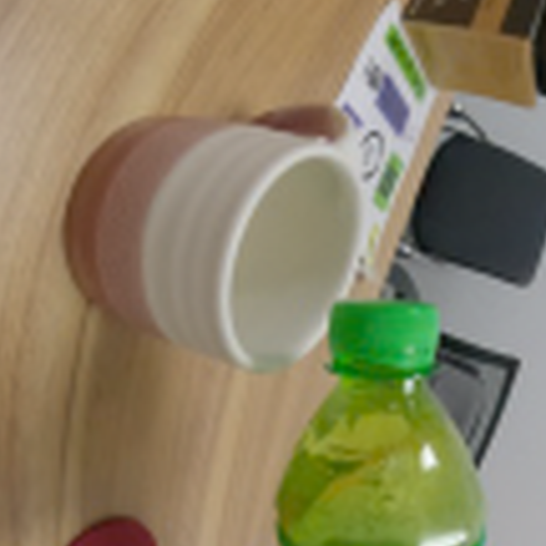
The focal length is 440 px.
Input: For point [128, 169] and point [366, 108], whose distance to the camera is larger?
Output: point [366, 108]
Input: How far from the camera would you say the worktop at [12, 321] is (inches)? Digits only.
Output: 5.5
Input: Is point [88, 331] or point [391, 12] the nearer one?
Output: point [88, 331]
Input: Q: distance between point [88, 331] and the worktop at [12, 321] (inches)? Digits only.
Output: 1.5
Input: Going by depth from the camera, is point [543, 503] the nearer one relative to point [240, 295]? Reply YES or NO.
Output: NO.
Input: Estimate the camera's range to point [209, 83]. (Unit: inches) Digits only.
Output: 7.2
